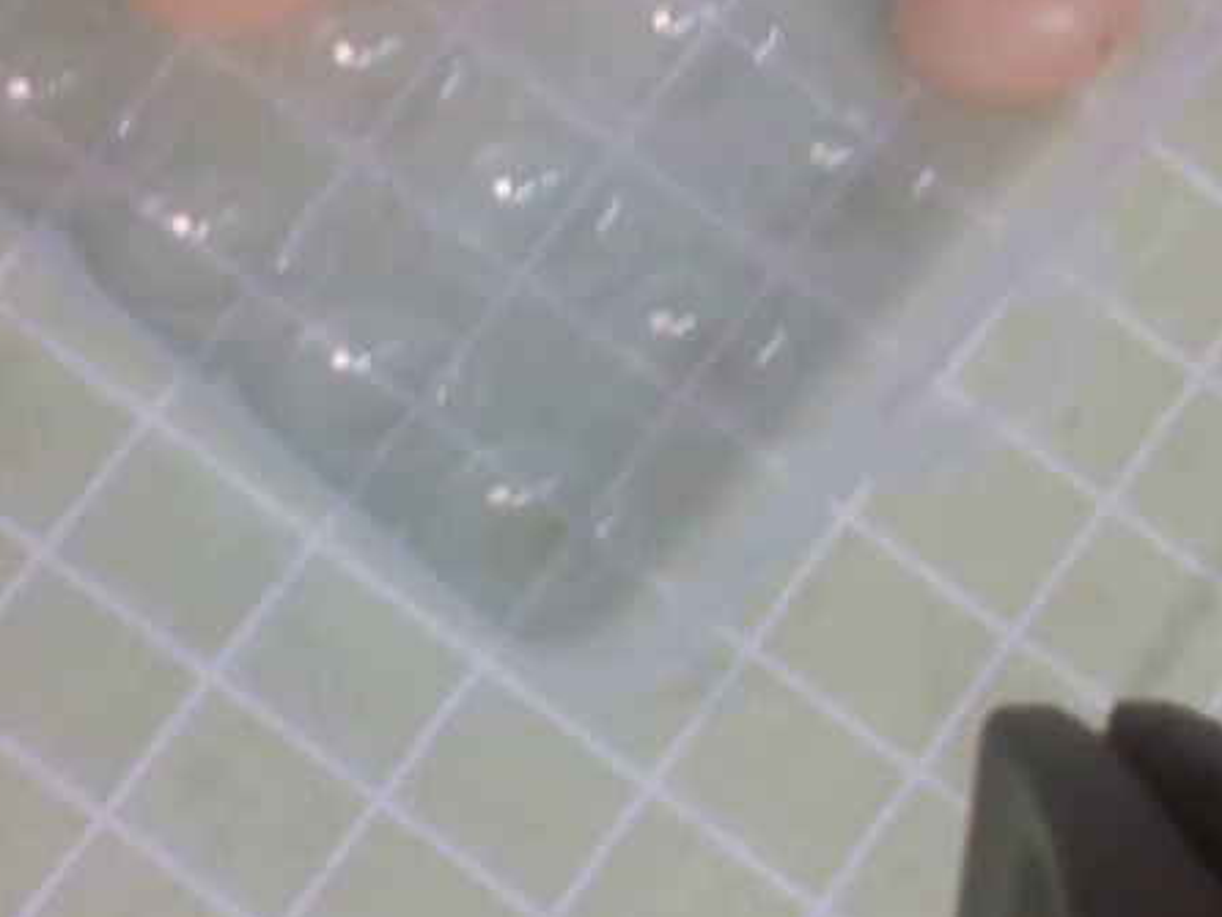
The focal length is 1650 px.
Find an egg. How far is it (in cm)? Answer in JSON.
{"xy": [1020, 1], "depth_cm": 35.9}
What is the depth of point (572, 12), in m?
0.394
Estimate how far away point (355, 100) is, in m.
0.391
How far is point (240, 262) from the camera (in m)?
0.386
